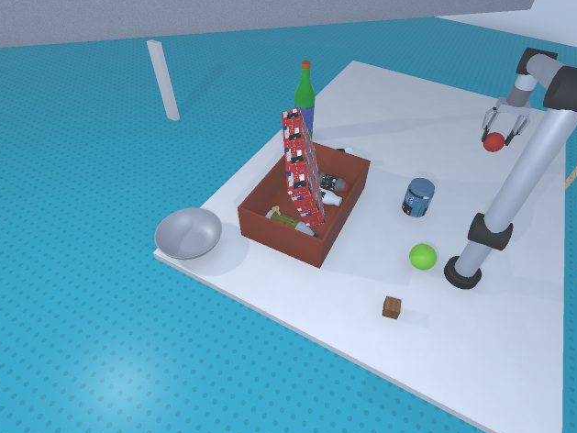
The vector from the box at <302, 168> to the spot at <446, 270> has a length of 49.3 cm.
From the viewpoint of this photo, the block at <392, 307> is 86.7 cm away.
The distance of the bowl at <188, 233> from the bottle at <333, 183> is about 48.7 cm.
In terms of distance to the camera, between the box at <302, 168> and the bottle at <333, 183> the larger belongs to the bottle.
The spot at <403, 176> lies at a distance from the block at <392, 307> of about 56.3 cm.
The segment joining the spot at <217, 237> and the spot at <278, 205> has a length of 23.1 cm.
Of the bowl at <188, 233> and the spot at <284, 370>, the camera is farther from the spot at <284, 370>.
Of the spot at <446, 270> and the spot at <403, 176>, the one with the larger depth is the spot at <403, 176>.
